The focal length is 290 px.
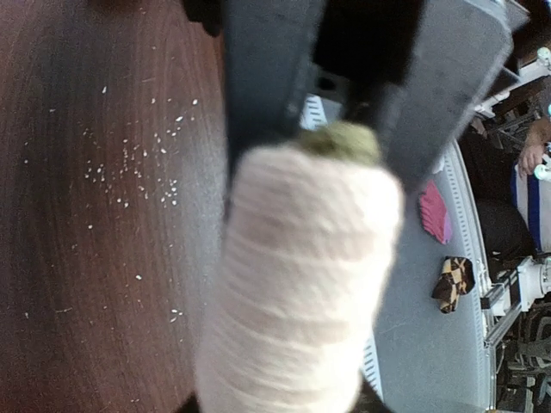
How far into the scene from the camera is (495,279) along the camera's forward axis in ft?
2.117

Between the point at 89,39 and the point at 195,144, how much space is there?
0.220 metres

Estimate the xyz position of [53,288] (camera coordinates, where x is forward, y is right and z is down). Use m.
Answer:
(0.219, -0.227, 0.072)

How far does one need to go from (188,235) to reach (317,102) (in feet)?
0.923

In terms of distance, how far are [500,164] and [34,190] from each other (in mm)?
1212

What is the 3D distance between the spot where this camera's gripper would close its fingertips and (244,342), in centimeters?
6.2

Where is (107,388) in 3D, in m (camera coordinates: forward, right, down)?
(0.221, -0.178, 0.175)

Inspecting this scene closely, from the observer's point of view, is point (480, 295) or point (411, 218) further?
point (480, 295)

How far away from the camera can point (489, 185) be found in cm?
82.4

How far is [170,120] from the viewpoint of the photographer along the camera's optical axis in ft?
1.033

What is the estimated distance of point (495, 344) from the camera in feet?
1.765

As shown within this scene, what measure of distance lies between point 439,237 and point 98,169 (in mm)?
556

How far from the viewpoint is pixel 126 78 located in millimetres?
296

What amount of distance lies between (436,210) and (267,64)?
539mm

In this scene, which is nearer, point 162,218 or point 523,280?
point 162,218

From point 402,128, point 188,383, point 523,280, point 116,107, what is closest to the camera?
point 402,128

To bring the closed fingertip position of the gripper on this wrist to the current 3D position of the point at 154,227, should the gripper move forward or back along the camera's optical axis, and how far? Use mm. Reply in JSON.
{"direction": "forward", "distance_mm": 191}

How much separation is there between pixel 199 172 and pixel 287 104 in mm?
297

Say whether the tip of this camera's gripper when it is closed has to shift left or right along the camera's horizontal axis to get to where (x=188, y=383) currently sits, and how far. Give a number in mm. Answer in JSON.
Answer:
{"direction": "left", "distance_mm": 29}

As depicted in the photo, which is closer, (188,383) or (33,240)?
(188,383)

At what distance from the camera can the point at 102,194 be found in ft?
0.865

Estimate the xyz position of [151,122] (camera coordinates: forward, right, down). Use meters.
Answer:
(0.304, -0.153, -0.108)

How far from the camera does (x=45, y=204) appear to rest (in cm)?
22.9

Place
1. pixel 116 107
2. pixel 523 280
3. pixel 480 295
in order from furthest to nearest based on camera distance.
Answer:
pixel 523 280 > pixel 480 295 > pixel 116 107

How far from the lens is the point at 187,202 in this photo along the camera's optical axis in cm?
30.7

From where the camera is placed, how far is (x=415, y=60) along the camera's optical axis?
0.038 m

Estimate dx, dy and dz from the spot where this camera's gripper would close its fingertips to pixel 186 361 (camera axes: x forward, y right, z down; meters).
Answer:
(0.175, -0.103, 0.101)
